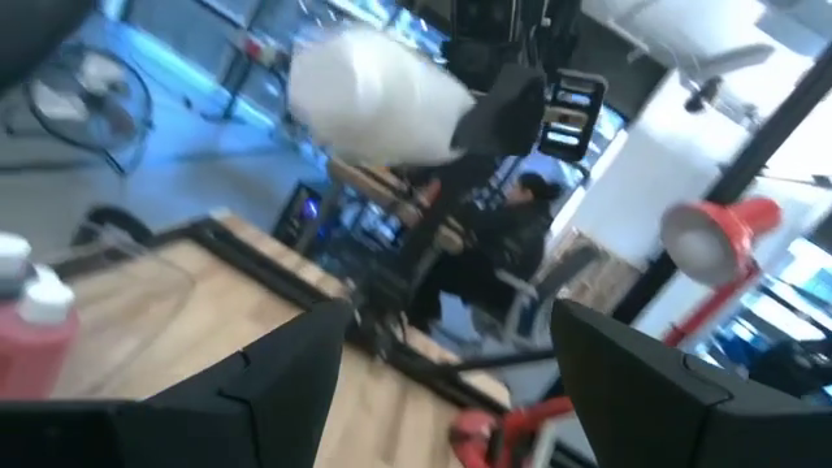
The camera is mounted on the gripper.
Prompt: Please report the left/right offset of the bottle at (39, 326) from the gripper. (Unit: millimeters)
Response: Close to 282 millimeters to the left.

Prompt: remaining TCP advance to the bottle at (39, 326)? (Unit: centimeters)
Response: Around 16.1 centimeters to go.

